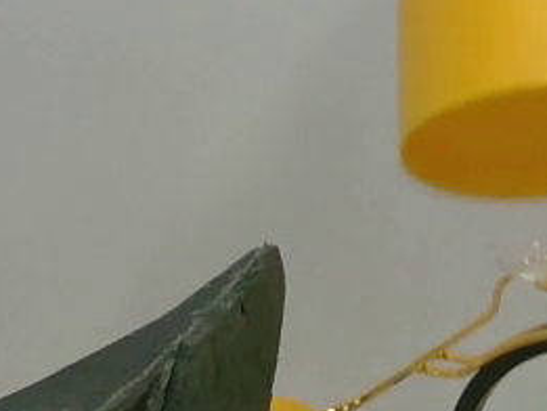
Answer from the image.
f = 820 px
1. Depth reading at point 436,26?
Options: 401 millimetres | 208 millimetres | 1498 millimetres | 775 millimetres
208 millimetres
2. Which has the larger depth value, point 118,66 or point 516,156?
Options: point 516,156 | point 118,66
point 118,66
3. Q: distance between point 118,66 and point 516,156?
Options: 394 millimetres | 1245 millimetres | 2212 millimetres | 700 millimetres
394 millimetres
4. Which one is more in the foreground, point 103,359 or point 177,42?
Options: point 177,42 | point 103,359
point 103,359
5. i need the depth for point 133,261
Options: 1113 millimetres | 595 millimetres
595 millimetres
